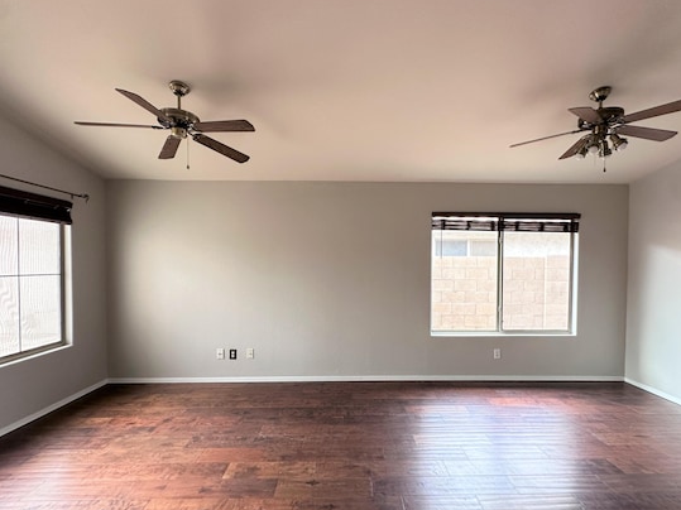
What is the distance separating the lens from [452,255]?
435cm

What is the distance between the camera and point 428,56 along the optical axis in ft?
7.52

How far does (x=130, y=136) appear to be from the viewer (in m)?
3.37

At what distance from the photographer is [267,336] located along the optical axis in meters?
4.27

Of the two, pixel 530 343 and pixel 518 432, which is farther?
pixel 530 343

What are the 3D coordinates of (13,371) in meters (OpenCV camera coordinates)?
(-2.88, 1.04, 3.08)

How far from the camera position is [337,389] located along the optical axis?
13.0ft

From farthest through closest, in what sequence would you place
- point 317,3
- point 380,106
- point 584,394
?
point 584,394
point 380,106
point 317,3

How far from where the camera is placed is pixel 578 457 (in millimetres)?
2466

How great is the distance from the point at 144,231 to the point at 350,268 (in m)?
2.58

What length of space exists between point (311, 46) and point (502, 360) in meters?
4.01

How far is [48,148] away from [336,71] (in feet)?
10.1

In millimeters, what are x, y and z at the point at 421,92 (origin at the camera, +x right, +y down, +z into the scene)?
(627, -1239, 2652)

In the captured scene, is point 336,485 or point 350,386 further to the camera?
point 350,386

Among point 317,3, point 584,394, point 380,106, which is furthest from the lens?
point 584,394

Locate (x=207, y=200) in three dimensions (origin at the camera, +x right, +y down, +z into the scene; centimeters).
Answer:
(-163, -67, 432)

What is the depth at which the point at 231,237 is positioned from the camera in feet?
14.1

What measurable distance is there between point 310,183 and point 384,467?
3184 mm

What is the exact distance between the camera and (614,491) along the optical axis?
6.81 feet

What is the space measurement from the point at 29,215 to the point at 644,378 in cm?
682

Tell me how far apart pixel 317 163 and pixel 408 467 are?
10.1 feet

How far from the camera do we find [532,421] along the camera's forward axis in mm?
3082

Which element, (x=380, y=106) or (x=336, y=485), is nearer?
(x=336, y=485)
